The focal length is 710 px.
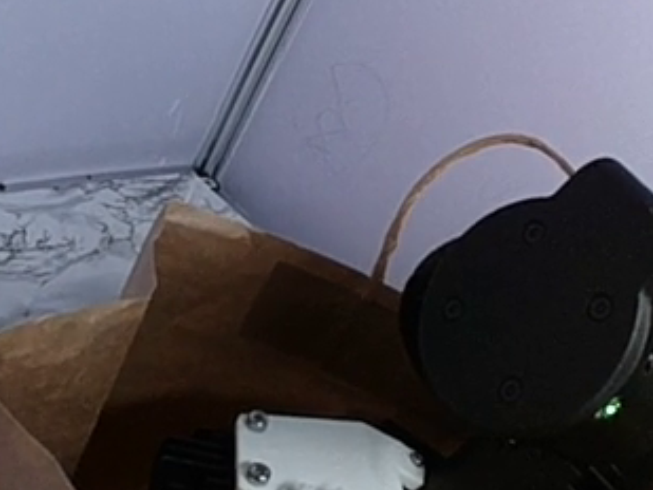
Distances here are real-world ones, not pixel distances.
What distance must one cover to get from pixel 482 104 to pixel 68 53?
476mm

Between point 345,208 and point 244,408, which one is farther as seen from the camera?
point 345,208

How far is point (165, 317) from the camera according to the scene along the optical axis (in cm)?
27.0

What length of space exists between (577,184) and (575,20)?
2.159ft

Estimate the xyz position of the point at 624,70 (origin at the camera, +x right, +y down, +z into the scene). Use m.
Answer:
(0.325, -0.189, 0.717)

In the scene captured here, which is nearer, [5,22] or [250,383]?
[250,383]

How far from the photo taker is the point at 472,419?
15.8 cm

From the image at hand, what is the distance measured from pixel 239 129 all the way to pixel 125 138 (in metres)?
0.189

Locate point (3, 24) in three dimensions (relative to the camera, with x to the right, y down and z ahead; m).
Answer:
(-0.320, -0.220, 0.638)

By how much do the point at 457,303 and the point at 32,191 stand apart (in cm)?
70.0

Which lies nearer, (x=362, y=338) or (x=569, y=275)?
(x=569, y=275)

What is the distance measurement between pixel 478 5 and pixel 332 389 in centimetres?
64.0

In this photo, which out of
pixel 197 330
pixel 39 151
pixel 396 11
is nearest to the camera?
pixel 197 330

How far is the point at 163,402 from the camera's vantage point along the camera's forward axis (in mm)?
287

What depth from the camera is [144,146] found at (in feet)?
3.048

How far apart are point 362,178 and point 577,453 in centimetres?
77.3

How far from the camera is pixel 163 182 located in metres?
0.924

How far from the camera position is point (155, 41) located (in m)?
0.817

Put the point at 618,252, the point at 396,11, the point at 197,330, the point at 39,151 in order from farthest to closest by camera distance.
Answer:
the point at 396,11 → the point at 39,151 → the point at 197,330 → the point at 618,252

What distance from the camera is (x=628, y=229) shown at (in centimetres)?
15.1

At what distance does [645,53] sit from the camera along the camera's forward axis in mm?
701

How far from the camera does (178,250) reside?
0.260 m

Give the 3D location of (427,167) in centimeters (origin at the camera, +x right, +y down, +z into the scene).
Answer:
(12.5, -9.5, 87.1)
